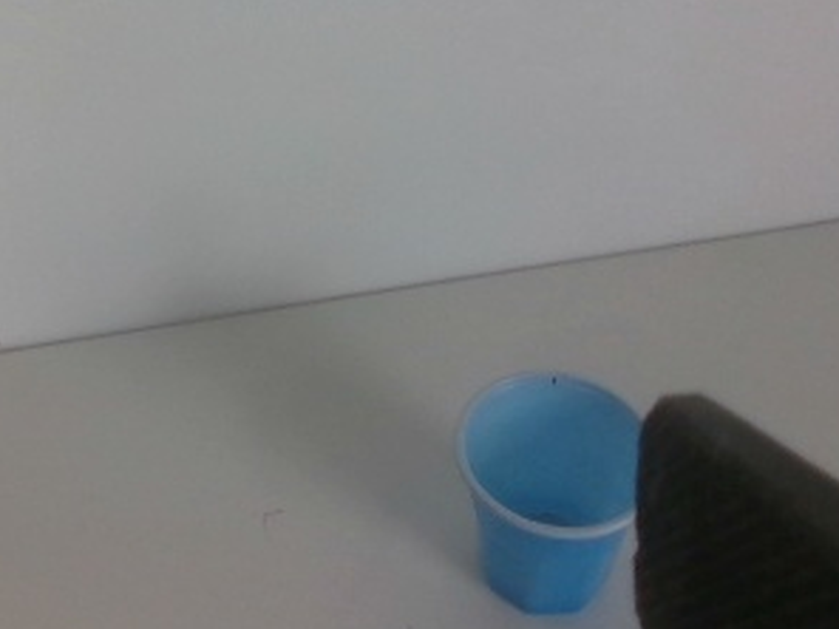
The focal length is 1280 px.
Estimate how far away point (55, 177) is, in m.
0.570
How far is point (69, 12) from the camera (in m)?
0.516
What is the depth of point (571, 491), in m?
0.504
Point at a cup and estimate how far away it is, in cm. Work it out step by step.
Position in the image: (551, 497)
Endpoints: (549, 375), (549, 616)
Size in the image = 616 − 375 = 241 px
Physical size ≈ 9.4 cm
Depth = focal length × physical size ÷ size in the image = 1280 × 9.4 ÷ 241 = 49.9 cm
